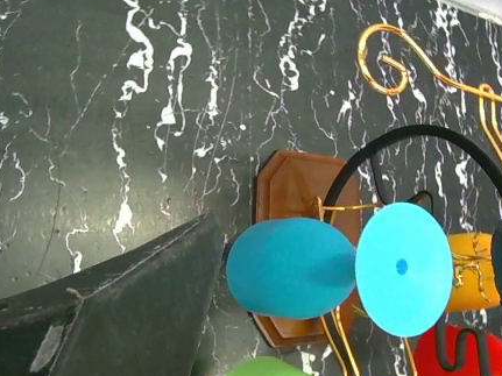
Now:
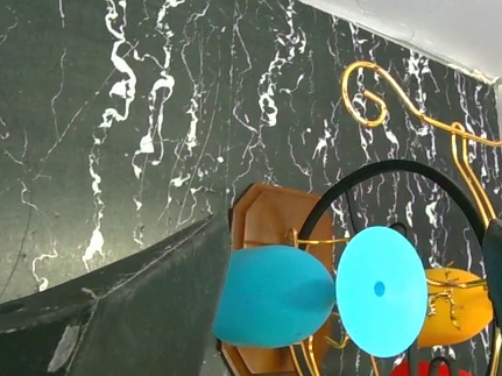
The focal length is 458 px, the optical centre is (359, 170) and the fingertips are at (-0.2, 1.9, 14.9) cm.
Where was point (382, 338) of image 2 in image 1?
[404, 317]
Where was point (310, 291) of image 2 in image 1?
[332, 267]
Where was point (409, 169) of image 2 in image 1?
[434, 134]
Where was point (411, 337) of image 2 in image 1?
[434, 316]
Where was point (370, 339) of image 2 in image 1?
[392, 318]
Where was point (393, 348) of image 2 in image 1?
[414, 329]
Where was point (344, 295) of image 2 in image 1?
[365, 274]
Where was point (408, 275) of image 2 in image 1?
[431, 252]
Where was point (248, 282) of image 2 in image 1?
[271, 256]
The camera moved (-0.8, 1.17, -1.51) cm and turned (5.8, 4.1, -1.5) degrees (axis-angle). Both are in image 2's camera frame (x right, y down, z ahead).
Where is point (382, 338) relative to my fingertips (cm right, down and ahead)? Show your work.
Same point in image 1: (404, 317)
Lens distortion: small
Without the rotation = (404, 317) rotated by (-5.8, -4.1, 1.5) degrees = (368, 370)
Disparity in y = 370 − 338 = 32 px
Pixels from centre = 370 − 170 = 200 px
Depth = (focal length × move down − pixels from centre × move ahead) ÷ disparity = (458 × 1.17 − 200 × (-1.51)) ÷ 32 = (535.86 − (-302)) ÷ 32 = 837.86 ÷ 32 = 26.2 cm
Right of the camera = (x − centre x) × depth ÷ focal length = (382 − 359) × 26.2 ÷ 458 = 1.3 cm
Down from the camera = (y − centre y) × depth ÷ focal length = (338 − 170) × 26.2 ÷ 458 = 9.6 cm
Offset = (right, down, depth) − fingertips = (1.3, 9.6, 26.2) − (-0.2, 1.9, 14.9) = (1.5, 7.7, 11.3) cm
Between the fingers? no
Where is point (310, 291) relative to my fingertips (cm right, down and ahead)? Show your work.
Same point in image 1: (332, 267)
Lens distortion: small
Without the rotation = (332, 267) rotated by (-5.8, -4.1, 1.5) degrees = (294, 316)
Disparity in y = 316 − 291 = 25 px
Pixels from centre = 316 − 170 = 146 px
Depth = (focal length × move down − pixels from centre × move ahead) ÷ disparity = (458 × 1.17 − 146 × (-1.51)) ÷ 25 = (535.86 − (-220.46)) ÷ 25 = 756.32 ÷ 25 = 30.3 cm
Right of the camera = (x − centre x) × depth ÷ focal length = (310 − 359) × 30.3 ÷ 458 = -3.2 cm
Down from the camera = (y − centre y) × depth ÷ focal length = (291 − 170) × 30.3 ÷ 458 = 8.0 cm
Offset = (right, down, depth) − fingertips = (-3.2, 8.0, 30.3) − (-0.2, 1.9, 14.9) = (-3.0, 6.1, 15.4) cm
Between the fingers? no
